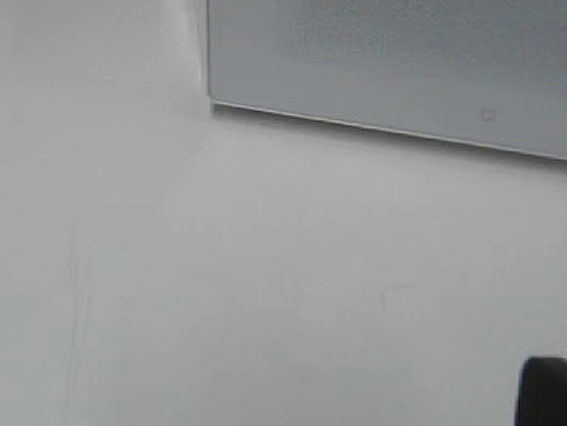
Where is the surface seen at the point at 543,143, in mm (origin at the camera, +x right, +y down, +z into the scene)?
(154, -41, 502)

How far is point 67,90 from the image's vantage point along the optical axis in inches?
22.02

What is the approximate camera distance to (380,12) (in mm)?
445

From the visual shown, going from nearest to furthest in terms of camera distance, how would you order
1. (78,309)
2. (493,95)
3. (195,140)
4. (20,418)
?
(20,418), (78,309), (493,95), (195,140)

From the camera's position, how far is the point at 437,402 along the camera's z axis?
40.7cm

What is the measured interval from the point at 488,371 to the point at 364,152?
0.167m

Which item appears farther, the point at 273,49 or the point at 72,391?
the point at 273,49

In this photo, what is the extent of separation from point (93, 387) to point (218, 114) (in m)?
0.219

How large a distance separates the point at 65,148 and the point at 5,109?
0.062m

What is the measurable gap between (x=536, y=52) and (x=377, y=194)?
11.8cm

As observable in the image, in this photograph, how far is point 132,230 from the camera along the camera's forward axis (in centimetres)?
47.5

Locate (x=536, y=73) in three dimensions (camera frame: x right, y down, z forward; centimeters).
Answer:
(13.8, -7.6, 46.1)

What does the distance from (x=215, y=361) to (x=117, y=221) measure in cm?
11.6

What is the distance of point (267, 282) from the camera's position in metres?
0.453

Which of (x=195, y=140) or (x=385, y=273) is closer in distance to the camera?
(x=385, y=273)

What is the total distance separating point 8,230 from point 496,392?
288 mm

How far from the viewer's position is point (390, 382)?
16.27 inches

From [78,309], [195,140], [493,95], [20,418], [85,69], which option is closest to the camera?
[20,418]

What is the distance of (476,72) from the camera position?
0.467m

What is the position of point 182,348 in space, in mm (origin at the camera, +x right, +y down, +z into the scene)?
(-53, 72, 421)

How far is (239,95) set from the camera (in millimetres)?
512

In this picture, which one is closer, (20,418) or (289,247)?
(20,418)

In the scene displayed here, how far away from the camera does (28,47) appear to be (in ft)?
1.933
